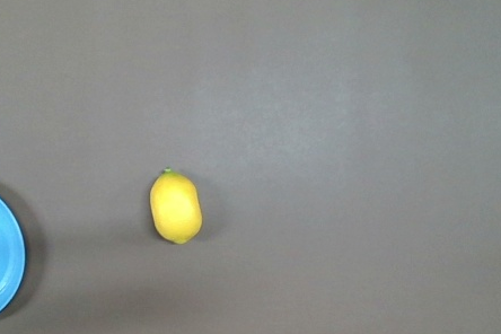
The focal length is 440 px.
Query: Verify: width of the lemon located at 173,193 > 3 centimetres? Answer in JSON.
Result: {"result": true}
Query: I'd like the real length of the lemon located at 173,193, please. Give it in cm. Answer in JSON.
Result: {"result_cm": 9.4}
